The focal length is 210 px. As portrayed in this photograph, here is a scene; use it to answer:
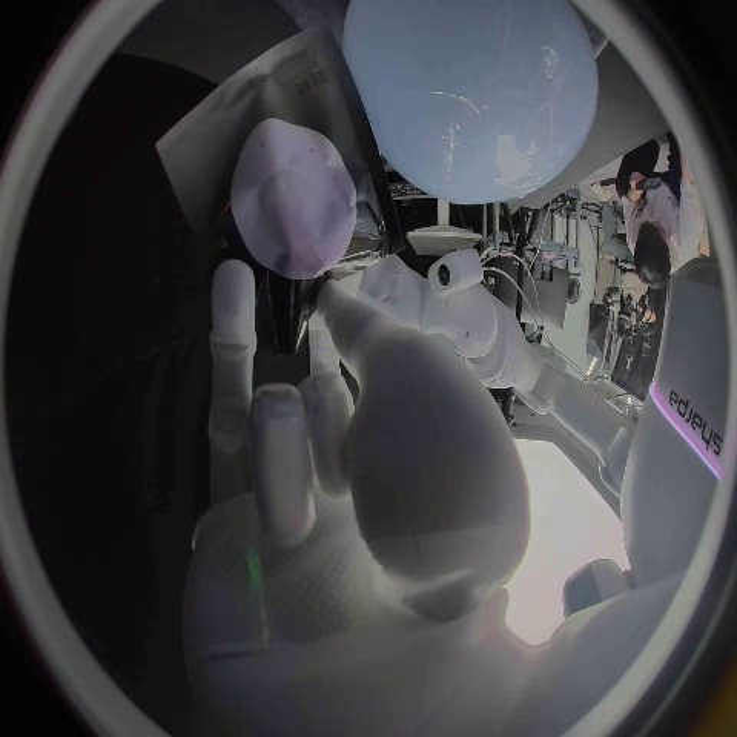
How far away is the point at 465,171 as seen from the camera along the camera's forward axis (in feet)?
0.30

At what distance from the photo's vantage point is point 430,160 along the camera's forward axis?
0.09 meters

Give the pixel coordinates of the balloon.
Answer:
[467, 92]

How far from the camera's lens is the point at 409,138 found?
0.09 m

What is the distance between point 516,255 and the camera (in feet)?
1.98

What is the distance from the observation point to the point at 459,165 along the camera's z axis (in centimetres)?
9.0
